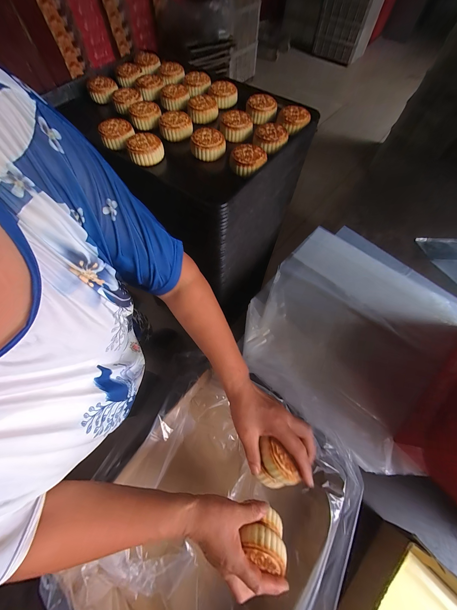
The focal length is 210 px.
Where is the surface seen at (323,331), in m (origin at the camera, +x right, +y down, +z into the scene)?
(0.265, 0.074, 0.588)

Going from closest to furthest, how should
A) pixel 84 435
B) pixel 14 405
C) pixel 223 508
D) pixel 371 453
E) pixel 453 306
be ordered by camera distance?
pixel 14 405 < pixel 84 435 < pixel 223 508 < pixel 371 453 < pixel 453 306

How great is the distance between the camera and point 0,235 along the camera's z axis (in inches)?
6.41

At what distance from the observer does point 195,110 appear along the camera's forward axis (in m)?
0.514

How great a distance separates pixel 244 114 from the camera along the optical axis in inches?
19.32

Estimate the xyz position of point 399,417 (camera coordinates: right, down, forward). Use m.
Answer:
(0.407, 0.269, 0.503)

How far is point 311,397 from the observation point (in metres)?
0.512

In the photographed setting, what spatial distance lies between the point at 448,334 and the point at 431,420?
10.22 inches

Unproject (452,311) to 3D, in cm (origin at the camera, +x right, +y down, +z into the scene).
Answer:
(66.4, 1.9, 62.6)

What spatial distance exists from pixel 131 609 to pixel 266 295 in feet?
2.228

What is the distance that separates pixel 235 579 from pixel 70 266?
459 millimetres

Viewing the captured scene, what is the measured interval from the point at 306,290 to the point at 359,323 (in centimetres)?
17.0

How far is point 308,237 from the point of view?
74.9cm

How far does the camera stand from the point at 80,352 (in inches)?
9.56

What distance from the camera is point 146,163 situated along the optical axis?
45.2 cm

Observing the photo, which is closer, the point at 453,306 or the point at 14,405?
the point at 14,405

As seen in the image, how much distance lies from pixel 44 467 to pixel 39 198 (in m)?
0.274

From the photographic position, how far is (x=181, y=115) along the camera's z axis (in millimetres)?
492

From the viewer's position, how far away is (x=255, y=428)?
0.306 m

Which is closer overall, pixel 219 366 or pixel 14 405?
pixel 14 405

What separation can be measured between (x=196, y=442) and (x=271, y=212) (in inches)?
23.38

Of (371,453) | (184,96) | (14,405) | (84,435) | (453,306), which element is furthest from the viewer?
(453,306)

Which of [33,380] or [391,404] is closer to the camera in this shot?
[33,380]
